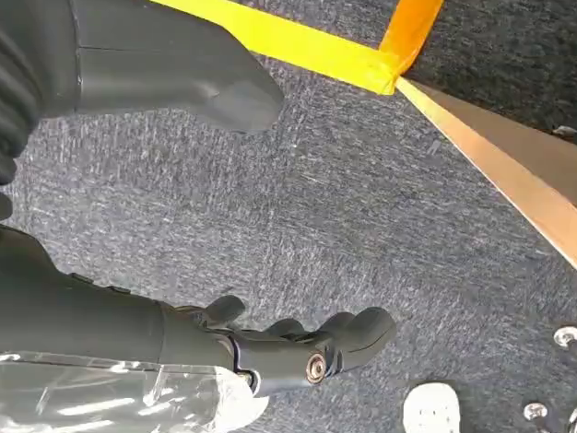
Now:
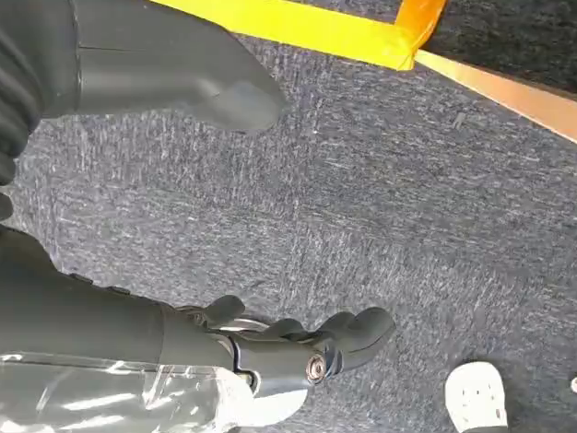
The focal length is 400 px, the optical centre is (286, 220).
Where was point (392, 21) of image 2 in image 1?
[376, 46]
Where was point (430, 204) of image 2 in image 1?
[401, 225]
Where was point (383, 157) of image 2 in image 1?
[359, 176]
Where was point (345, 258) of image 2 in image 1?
[315, 271]
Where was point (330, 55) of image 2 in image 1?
[315, 73]
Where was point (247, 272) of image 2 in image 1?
[218, 277]
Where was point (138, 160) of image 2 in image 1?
[118, 157]
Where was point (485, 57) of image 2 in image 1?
[462, 90]
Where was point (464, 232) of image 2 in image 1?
[431, 256]
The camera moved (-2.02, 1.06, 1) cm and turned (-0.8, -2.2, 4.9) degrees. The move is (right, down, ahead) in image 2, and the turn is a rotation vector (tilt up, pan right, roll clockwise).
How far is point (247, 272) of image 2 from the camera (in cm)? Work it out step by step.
Same point in image 1: (218, 277)
Lens distortion: small
Corrected for the turn = (218, 277) rotated by (0.8, 2.2, -4.9) degrees = (239, 276)
Shift in x = 239 − 247 = -8 px, too small to triangulate
Estimated depth ≈ 87.6 cm
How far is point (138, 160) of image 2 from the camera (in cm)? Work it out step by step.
Same point in image 1: (118, 157)
Lens distortion: small
Corrected for the turn = (118, 157) rotated by (0.8, 2.2, -4.9) degrees = (131, 166)
Shift in x = 131 − 138 = -7 px, too small to triangulate
Estimated depth ≈ 78.4 cm
